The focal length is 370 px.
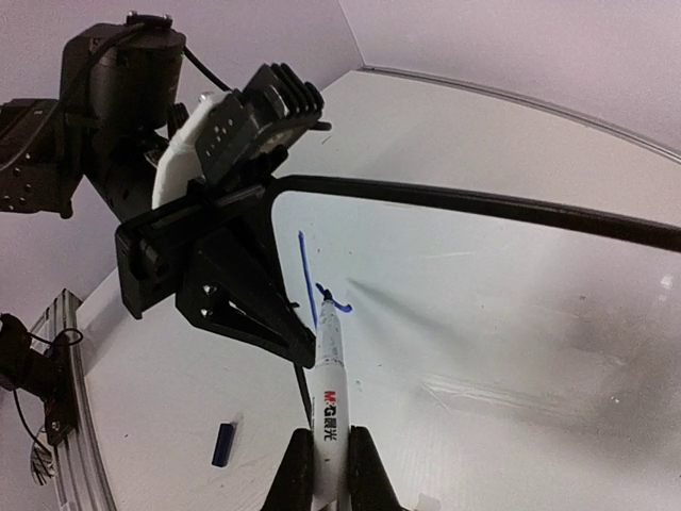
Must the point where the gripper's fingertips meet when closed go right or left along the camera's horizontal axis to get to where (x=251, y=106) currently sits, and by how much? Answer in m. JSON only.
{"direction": "left", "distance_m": 0.030}

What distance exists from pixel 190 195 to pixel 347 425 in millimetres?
137

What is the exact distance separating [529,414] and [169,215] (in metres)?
0.18

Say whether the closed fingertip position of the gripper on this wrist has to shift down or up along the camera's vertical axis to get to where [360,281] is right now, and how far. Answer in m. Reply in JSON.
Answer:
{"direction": "up", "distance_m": 0.042}

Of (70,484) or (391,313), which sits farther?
(70,484)

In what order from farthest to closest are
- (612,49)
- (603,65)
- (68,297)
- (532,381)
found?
(68,297) > (603,65) > (612,49) > (532,381)

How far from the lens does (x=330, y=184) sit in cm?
12.7

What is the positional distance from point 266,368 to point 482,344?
0.865 ft

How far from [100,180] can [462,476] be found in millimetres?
266

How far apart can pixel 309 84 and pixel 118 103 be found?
11.4 cm

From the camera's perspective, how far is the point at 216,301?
18.4 cm

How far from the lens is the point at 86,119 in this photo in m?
0.17

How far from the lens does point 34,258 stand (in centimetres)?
49.9

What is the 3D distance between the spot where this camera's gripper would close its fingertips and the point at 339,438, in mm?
11

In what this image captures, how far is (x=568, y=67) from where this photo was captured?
14.53 inches

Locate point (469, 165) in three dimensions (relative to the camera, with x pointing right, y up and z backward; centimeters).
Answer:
(15.9, 10.6, -39.6)

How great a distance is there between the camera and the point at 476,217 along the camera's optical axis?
9.6 cm

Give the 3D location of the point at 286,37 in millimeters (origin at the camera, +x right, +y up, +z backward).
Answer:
(-85, 406, -594)

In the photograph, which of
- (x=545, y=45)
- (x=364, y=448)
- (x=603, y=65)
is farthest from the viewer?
(x=545, y=45)

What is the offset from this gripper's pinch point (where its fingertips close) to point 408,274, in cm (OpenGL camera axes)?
(2.3, 4.5, -2.7)

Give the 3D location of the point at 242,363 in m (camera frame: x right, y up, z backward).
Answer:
(-0.091, -0.107, -0.352)

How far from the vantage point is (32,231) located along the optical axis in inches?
18.89

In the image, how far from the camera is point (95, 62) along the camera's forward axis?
0.14m

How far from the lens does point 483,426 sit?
127mm

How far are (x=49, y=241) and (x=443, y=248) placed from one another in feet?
2.17

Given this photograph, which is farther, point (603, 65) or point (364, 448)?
point (603, 65)

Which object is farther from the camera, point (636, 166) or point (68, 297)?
point (68, 297)
